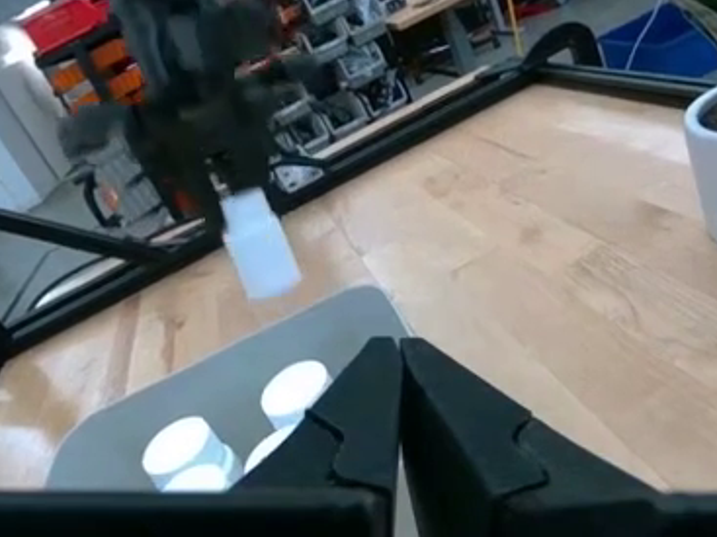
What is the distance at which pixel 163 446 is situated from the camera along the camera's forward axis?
0.303 metres

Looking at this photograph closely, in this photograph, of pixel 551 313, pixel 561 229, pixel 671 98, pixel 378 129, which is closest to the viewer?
pixel 551 313

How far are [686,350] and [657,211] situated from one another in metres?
0.143

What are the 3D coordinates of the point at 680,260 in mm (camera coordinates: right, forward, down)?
(190, 379, -5)

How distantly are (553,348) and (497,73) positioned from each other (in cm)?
54.1

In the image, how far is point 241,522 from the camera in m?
0.035

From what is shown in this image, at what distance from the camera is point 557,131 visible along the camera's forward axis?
0.624 metres

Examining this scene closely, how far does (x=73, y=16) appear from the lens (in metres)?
2.676

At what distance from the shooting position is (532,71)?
30.49 inches

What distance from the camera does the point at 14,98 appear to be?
16.063 ft

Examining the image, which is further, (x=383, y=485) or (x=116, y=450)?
(x=116, y=450)

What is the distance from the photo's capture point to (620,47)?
9.777ft

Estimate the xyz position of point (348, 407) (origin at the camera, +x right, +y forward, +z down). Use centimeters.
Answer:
(-0.1, 7.7, 1.7)

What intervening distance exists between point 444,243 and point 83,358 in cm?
39.6

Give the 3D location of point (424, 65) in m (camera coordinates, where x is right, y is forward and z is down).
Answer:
(0.335, 3.196, -1.035)

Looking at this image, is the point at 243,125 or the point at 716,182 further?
the point at 243,125

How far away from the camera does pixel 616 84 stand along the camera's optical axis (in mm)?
634

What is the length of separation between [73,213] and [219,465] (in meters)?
4.736

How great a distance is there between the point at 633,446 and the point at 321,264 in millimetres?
354

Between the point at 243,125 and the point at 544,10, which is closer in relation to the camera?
the point at 243,125

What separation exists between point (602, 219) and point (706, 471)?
0.226 metres

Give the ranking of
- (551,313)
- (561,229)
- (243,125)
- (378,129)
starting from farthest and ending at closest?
(378,129) → (561,229) → (243,125) → (551,313)

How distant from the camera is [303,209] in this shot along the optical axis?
29.57 inches
